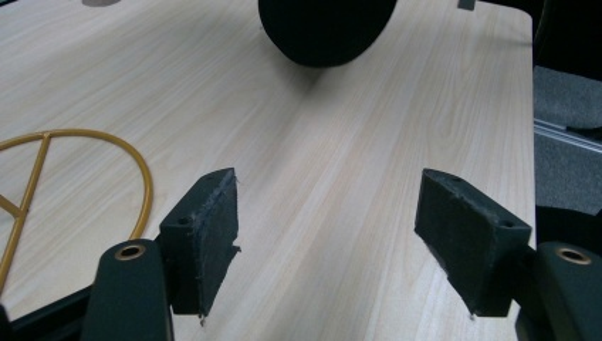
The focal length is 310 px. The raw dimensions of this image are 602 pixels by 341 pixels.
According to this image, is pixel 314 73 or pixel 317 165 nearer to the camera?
pixel 317 165

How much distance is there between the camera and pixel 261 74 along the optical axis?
302 mm

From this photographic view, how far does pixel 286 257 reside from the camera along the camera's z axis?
18.8 centimetres

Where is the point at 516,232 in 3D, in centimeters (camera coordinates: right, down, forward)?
(4.9, 1.4, 7.0)

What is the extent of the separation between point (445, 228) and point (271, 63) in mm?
267

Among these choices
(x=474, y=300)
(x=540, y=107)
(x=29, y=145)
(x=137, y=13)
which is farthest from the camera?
(x=540, y=107)

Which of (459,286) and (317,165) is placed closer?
(459,286)

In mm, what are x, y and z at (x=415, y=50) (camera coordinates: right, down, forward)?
(127, -134, 341)

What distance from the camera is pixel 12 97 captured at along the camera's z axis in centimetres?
26.7

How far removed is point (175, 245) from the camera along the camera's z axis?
0.071 m

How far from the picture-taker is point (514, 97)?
297 millimetres

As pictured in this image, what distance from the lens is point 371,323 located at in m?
0.167

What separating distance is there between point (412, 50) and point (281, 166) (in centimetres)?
22.0

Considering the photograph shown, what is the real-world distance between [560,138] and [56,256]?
1578mm

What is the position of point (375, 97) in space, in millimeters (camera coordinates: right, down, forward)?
(69, -69, 288)

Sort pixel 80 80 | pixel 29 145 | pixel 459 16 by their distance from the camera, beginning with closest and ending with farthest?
pixel 29 145 < pixel 80 80 < pixel 459 16

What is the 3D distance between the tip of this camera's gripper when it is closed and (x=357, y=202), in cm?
10.7

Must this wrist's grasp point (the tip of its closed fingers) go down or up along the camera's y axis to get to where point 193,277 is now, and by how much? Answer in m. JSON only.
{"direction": "down", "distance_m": 0.018}

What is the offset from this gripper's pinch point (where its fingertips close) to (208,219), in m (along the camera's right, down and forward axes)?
(-0.033, 0.005, -0.035)

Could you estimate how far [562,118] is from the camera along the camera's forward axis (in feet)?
4.236

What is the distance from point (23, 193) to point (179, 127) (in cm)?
11.2

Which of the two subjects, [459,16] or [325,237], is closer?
[325,237]

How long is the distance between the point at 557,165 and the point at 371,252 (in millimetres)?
1297

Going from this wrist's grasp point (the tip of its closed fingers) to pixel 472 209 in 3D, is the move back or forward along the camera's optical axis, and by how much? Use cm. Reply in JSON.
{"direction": "back", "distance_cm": 3.4}

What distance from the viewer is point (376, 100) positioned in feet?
0.936

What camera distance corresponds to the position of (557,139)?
1.209 metres

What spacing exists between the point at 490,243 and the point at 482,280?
10mm
